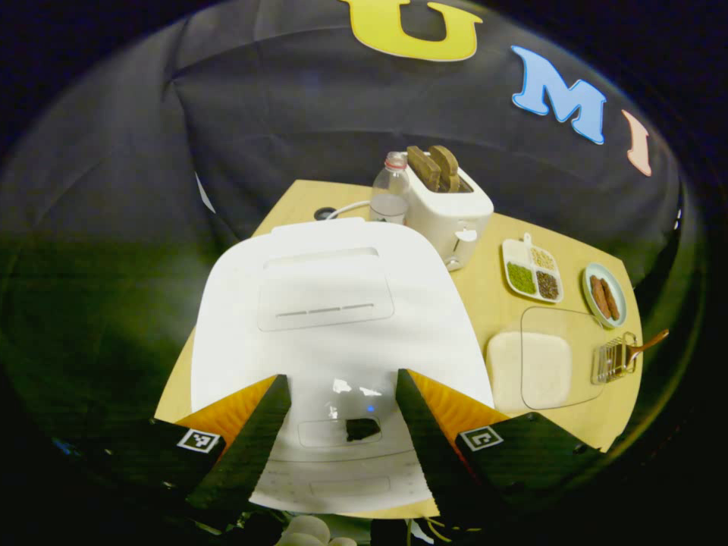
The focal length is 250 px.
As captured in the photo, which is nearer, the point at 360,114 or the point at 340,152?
the point at 360,114

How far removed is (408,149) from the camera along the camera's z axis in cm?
41.8

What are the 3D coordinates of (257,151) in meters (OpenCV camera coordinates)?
(-0.316, -0.426, 0.602)

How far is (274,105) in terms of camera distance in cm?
47.6

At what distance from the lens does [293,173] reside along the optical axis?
0.670 m

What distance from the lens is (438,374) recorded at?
0.169 m

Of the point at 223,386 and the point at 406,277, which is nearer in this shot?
the point at 223,386

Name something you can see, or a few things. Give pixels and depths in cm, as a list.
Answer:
- rice cooker (334, 334): 19.6 cm

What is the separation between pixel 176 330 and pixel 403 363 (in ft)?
3.011

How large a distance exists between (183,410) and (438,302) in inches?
17.49

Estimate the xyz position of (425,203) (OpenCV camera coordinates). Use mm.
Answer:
(99, -125, 364)

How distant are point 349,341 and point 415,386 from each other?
0.074 meters

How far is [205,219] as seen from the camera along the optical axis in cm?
72.5

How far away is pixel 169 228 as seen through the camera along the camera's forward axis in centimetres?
58.4

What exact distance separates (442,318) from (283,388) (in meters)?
0.144

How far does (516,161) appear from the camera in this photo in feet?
1.772

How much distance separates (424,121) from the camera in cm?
50.5
